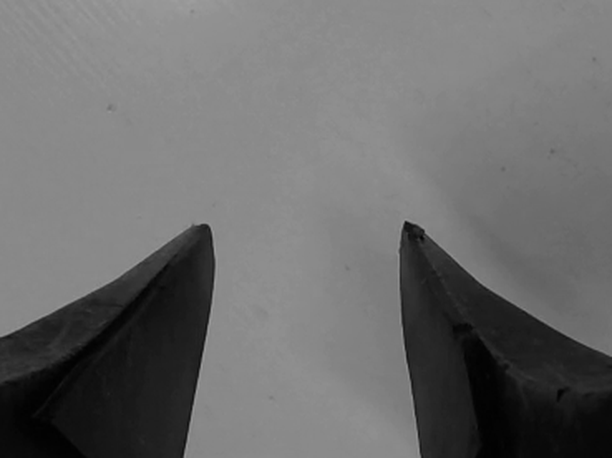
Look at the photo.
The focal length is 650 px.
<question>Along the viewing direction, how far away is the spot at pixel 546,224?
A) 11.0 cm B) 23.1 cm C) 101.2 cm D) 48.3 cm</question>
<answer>B</answer>
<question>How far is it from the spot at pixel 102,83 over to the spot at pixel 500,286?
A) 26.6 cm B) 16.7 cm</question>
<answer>B</answer>
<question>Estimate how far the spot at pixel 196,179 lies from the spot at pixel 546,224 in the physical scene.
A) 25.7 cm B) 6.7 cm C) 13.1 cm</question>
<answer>C</answer>
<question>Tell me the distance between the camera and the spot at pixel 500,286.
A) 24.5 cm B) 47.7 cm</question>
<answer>A</answer>
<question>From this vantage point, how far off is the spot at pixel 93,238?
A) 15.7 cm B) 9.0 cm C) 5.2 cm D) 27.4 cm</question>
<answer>D</answer>
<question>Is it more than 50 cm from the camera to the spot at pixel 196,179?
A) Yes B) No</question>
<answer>B</answer>
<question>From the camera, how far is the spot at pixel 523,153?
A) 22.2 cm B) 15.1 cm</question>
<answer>A</answer>
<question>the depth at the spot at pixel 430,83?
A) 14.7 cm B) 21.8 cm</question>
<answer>B</answer>
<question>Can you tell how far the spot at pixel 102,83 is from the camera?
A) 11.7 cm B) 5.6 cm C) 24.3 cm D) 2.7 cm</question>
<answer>C</answer>
